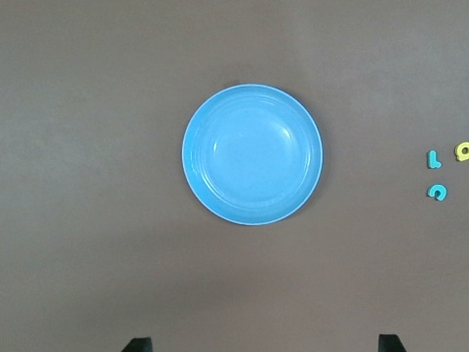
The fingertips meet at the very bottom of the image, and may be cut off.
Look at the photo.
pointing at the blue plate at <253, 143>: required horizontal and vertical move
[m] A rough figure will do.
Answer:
left 0.05; up 0.11
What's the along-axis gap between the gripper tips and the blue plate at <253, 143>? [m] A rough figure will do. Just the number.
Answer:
0.39
